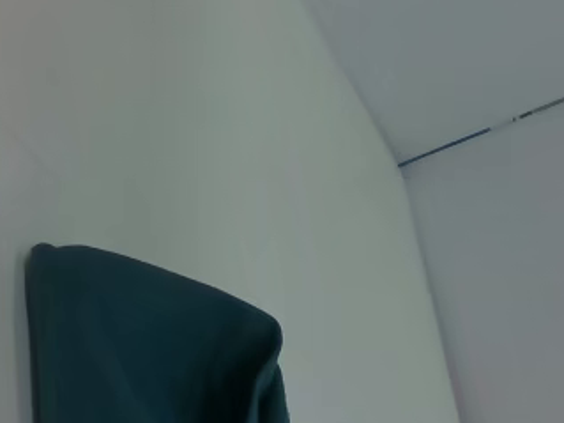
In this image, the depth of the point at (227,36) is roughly 0.749 meters.
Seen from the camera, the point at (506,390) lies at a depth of 1.033 meters.
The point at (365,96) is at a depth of 1.156 meters.
